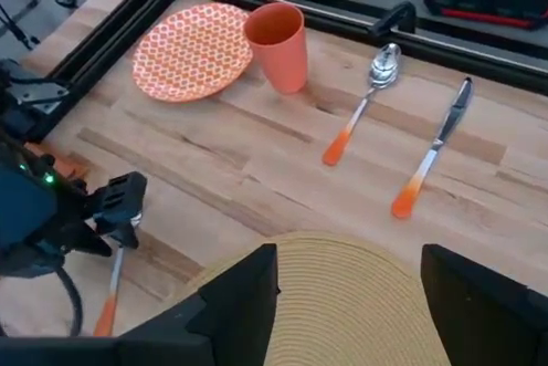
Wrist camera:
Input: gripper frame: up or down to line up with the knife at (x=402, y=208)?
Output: down
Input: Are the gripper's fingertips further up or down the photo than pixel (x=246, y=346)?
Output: up
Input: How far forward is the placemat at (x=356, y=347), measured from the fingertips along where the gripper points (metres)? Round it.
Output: about 0.20m
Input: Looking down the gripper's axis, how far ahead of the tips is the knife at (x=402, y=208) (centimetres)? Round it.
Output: about 31cm
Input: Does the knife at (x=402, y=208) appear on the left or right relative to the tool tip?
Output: right
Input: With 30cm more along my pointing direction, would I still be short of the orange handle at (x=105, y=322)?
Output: no
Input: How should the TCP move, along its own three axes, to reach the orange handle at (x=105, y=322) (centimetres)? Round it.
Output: left 27cm / down 23cm / forward 25cm
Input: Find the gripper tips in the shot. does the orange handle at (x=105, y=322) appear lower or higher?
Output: lower
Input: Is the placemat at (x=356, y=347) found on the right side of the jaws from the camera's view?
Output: yes
